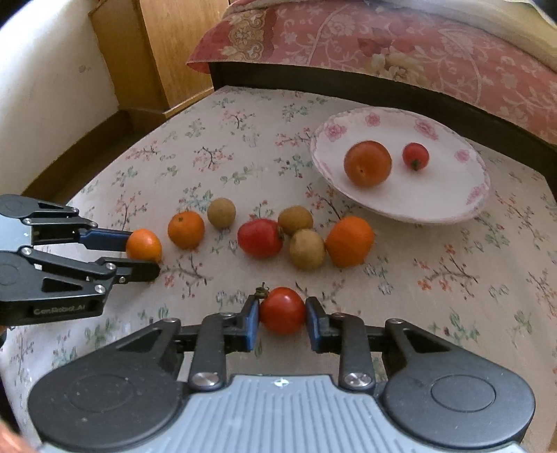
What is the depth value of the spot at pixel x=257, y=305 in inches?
approx. 4.9 in

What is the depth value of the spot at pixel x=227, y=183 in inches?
approx. 9.1 in

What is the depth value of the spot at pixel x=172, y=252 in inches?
approx. 7.5 in

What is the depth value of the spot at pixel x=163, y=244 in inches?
approx. 7.7 in

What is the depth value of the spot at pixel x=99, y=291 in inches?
approx. 4.5 in

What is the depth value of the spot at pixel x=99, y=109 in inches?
approx. 28.8 in

